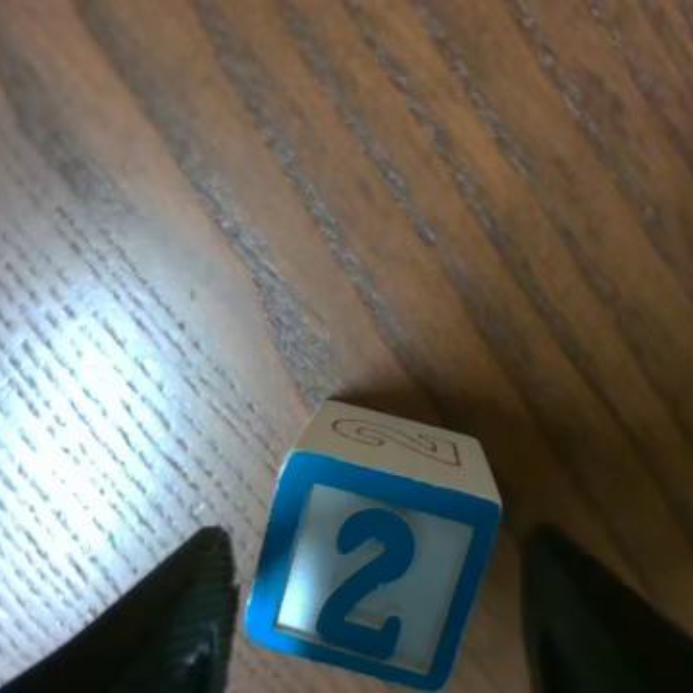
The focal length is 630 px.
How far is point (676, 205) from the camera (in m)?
0.10
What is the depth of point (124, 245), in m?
0.11
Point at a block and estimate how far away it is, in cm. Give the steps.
Location: (385, 499)
Edge pixels: (270, 517), (482, 572)
Size in pixels = sqrt((482 - 270)^2 + (572 - 517)^2) = 219 px
Actual size: about 3.0 cm
Distance = focal length * actual size / size in pixels = 630 * 3.0 / 219 = 8.6 cm
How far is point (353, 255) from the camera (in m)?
0.11
